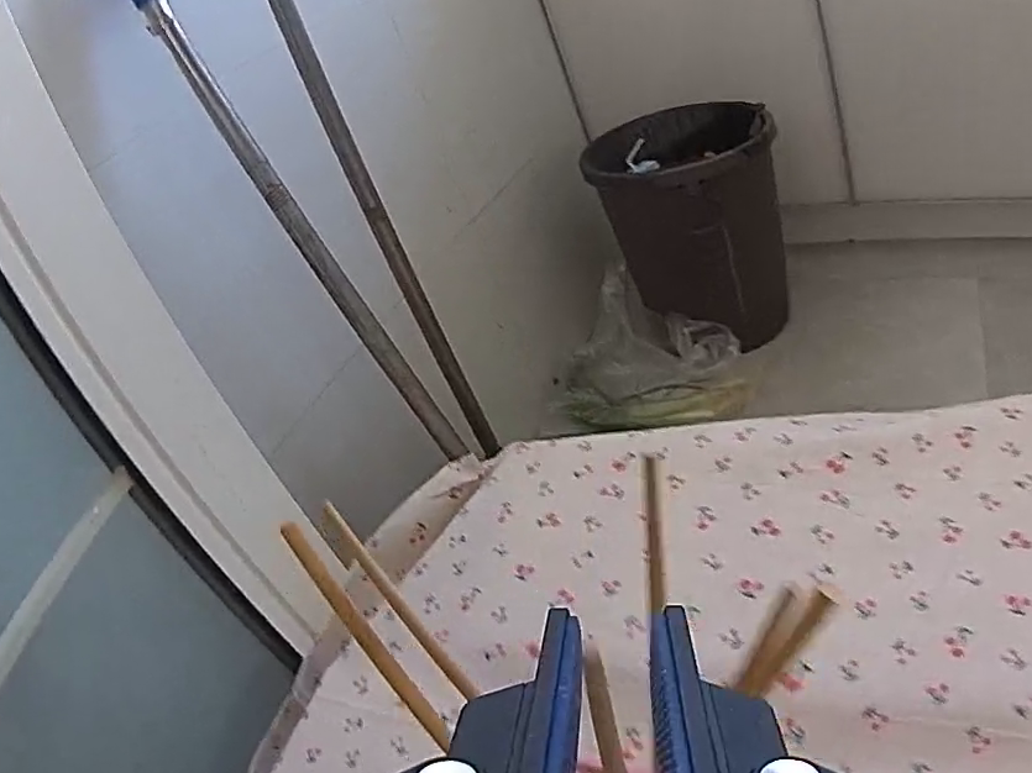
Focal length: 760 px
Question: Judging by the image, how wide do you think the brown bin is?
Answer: Around 212 millimeters

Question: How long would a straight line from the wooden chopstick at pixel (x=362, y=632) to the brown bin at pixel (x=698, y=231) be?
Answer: Around 745 millimeters

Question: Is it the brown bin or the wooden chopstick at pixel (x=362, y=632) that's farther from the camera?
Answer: The brown bin

